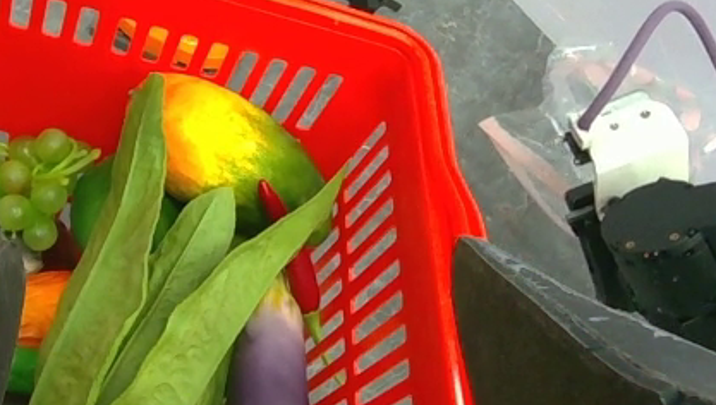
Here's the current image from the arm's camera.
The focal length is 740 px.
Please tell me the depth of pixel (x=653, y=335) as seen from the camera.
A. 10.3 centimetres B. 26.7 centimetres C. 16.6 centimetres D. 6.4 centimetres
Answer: A
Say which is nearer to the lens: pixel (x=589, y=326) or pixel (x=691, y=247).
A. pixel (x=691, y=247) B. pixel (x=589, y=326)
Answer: B
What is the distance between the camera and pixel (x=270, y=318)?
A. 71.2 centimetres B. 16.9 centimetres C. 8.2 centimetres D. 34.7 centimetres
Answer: D
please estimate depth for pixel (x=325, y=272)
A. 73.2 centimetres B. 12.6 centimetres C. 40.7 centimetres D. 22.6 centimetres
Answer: C
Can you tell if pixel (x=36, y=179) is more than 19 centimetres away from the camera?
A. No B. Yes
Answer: B
